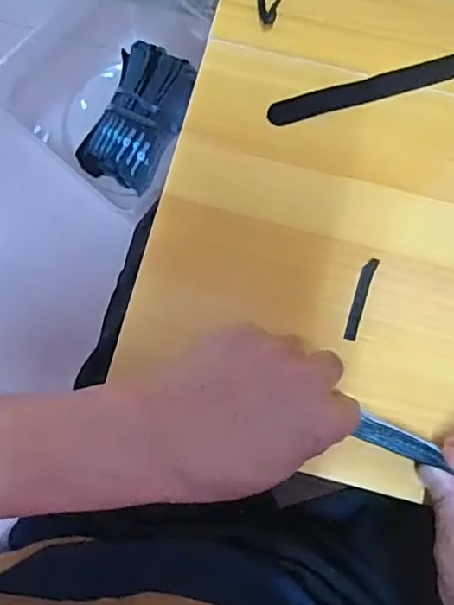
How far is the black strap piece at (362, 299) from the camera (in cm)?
40.7
